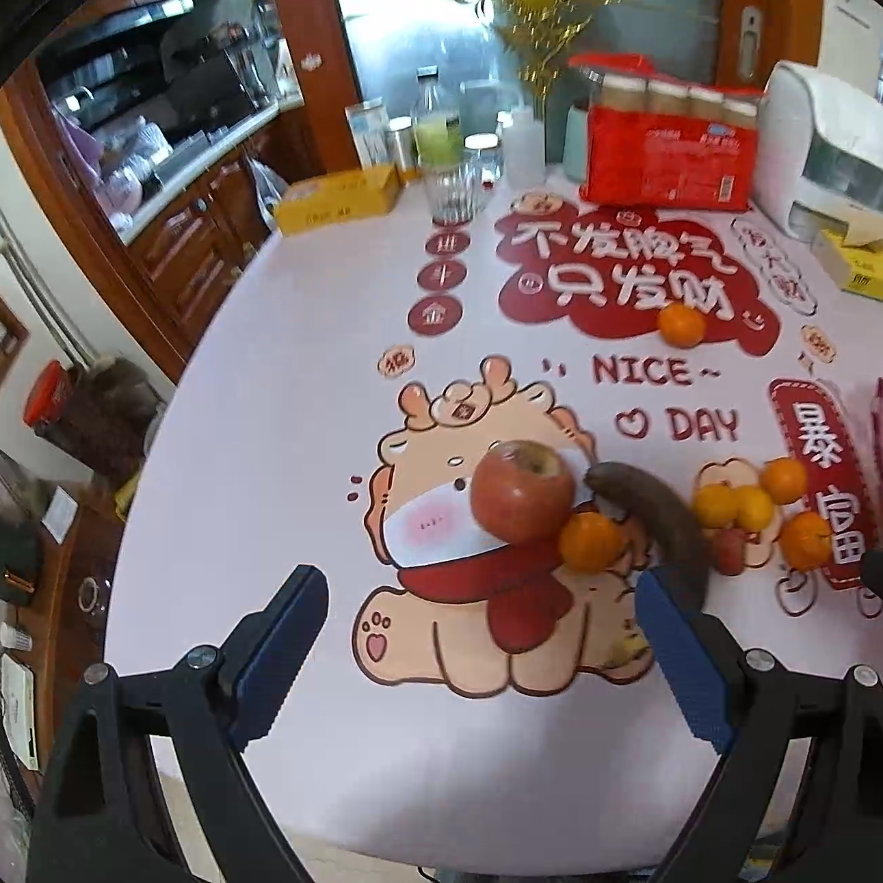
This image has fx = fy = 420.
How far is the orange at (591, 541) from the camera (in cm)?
26.9
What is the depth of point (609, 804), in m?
0.193
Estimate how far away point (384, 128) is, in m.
0.502
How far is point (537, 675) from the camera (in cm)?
24.3
